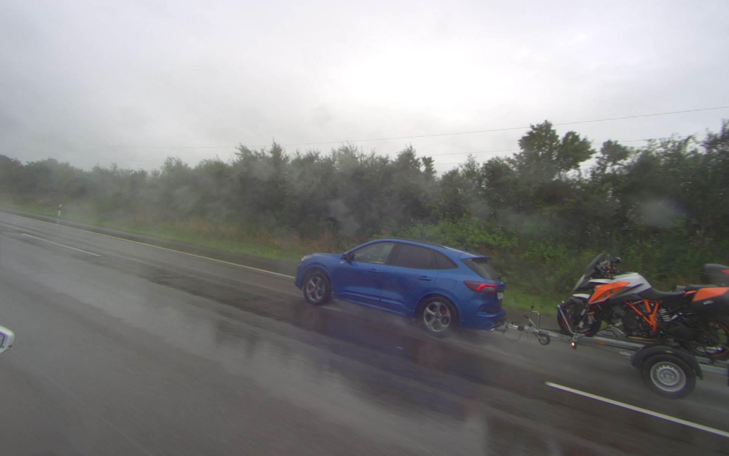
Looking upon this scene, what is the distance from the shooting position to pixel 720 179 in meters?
14.3

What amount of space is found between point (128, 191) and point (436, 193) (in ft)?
101

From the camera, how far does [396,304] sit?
22.8 feet

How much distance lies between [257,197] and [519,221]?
16675mm

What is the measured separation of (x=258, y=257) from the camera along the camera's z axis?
725 inches

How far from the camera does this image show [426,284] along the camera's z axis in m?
6.66

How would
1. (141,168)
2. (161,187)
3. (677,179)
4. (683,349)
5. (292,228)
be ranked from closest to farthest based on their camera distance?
(683,349)
(677,179)
(292,228)
(161,187)
(141,168)

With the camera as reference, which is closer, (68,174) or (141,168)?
(141,168)

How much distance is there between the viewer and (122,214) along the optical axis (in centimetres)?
3204

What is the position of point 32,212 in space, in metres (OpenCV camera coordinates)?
(-29.05, -2.10, 32.57)

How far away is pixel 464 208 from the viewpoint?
20780mm

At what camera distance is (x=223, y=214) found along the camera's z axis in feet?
91.4

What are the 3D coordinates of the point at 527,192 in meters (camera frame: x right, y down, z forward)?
(7.94, -2.15, 18.40)

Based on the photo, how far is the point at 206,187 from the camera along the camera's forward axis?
28.9 meters

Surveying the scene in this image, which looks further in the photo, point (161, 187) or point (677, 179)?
point (161, 187)

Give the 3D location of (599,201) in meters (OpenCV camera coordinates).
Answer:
(10.28, -1.55, 16.49)

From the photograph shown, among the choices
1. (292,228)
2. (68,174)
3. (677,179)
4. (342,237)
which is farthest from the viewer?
(68,174)

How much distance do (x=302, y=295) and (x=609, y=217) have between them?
14.3 m

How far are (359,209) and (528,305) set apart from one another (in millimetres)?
17319

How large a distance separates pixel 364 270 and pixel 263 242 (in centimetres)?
1690

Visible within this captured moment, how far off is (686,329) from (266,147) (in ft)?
82.2

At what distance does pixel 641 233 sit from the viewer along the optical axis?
51.1ft

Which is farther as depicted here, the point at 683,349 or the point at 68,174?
the point at 68,174
